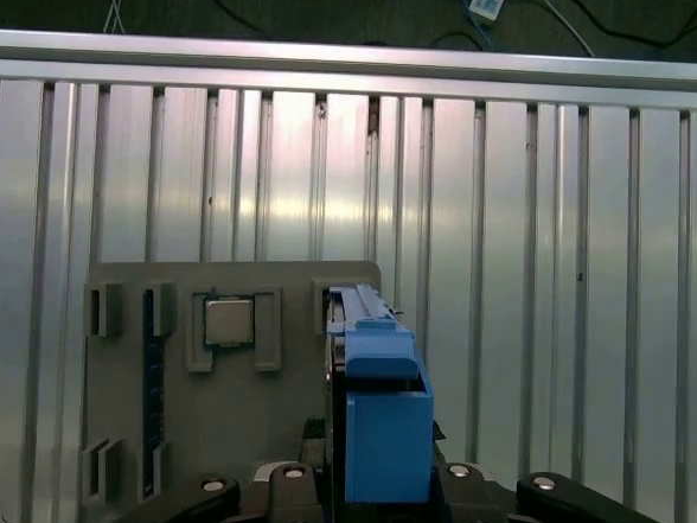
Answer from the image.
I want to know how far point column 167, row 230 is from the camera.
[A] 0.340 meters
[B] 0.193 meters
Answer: A
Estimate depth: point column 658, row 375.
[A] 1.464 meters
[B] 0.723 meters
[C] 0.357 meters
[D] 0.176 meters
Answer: C
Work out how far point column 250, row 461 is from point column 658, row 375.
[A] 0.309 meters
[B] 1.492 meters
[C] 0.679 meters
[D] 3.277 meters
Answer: A
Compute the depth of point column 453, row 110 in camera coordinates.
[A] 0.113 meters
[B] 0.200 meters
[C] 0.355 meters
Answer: C
